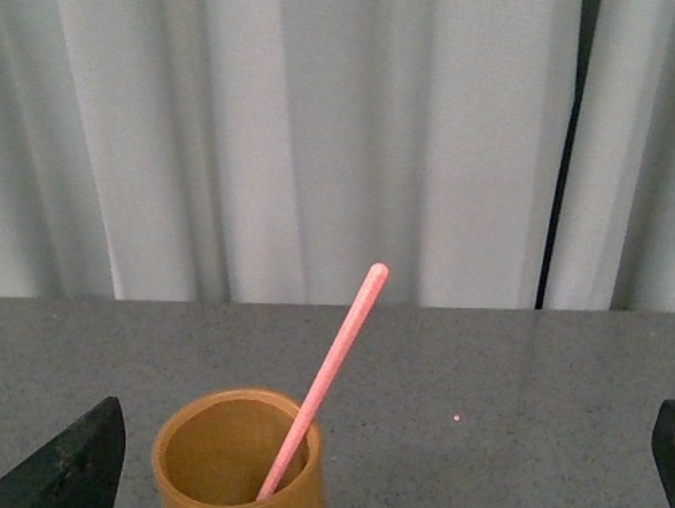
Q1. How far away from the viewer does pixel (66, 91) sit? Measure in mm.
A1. 580 mm

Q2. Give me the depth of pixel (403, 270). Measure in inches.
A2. 26.6 in

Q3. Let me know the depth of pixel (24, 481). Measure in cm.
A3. 7.6 cm

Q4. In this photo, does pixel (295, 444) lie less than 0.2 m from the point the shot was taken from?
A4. nope

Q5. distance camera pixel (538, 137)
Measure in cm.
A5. 56.4 cm

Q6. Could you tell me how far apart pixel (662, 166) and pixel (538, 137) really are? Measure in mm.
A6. 149 mm

